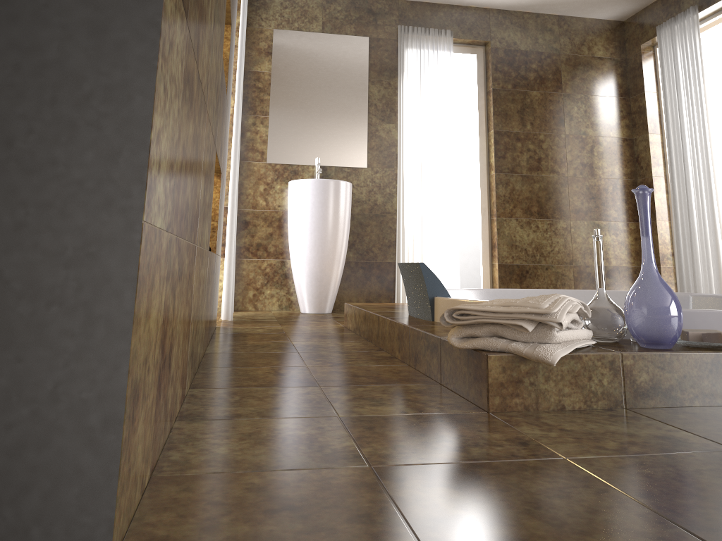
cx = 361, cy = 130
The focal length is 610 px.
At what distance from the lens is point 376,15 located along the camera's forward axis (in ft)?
16.4

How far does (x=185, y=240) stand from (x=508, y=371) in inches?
30.4

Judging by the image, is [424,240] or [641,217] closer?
[641,217]

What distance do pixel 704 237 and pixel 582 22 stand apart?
6.78 feet

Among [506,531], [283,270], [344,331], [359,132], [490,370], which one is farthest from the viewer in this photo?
[359,132]

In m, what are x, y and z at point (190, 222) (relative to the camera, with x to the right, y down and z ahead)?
(-0.37, 0.20, 1.33)

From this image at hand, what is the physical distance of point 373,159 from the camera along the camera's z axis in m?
4.74

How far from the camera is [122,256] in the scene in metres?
0.70

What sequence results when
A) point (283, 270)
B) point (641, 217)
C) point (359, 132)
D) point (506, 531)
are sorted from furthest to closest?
point (359, 132) > point (283, 270) > point (641, 217) > point (506, 531)

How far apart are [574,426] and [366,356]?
103 cm

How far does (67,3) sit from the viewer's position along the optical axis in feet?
2.47

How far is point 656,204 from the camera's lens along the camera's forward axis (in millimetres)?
4889

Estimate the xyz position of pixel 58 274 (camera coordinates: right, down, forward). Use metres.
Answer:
(-0.34, 0.16, 0.69)

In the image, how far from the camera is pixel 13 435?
64cm

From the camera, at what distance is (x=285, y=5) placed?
4882 mm

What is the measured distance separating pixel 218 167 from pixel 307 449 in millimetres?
1642

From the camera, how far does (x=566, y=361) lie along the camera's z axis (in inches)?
55.3

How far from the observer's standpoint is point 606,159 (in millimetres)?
5119

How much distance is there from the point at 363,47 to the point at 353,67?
7.5 inches

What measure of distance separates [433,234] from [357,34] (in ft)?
5.59

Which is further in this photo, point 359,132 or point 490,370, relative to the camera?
point 359,132

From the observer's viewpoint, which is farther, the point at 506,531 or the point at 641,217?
the point at 641,217

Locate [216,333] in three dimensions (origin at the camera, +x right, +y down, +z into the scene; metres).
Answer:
(-0.67, 0.94, 2.83)
